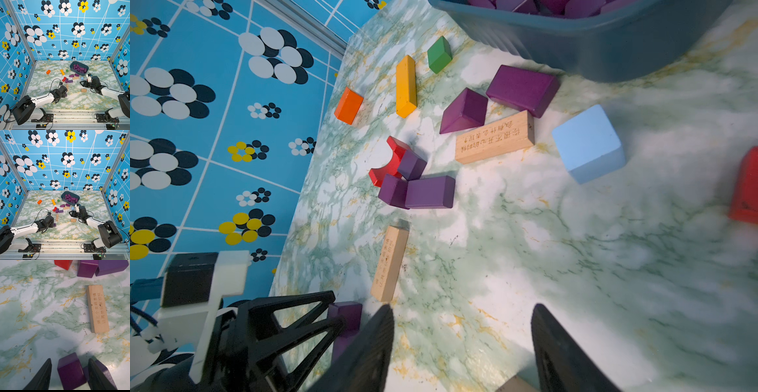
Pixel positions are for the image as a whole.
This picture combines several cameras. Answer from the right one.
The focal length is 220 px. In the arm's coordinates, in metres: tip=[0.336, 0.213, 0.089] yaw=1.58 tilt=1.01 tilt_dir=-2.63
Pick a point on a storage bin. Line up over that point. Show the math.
Storage bin: at (588, 43)
Where the gripper would land: (525, 304)
Error right in the picture ≈ 0.070 m
Error up in the picture ≈ 0.125 m
Picture right, in the arm's axes = (cos(yaw), sin(yaw)) = (cos(1.58), sin(1.58)) = (-0.009, 1.000)
Picture up, in the arm's axes = (-sin(yaw), cos(yaw)) = (-1.000, -0.009)
Move = error right × picture right + error up × picture up = 0.070 × (-0.009, 1.000) + 0.125 × (-1.000, -0.009) = (-0.126, 0.069) m
Goal = tip + move = (0.336, 0.213) + (-0.126, 0.069) = (0.210, 0.282) m
Length of the move = √((-0.126)² + 0.069²) = 0.144 m
Lined up already (within 0.02 m)? 0.144 ≥ 0.02, so no
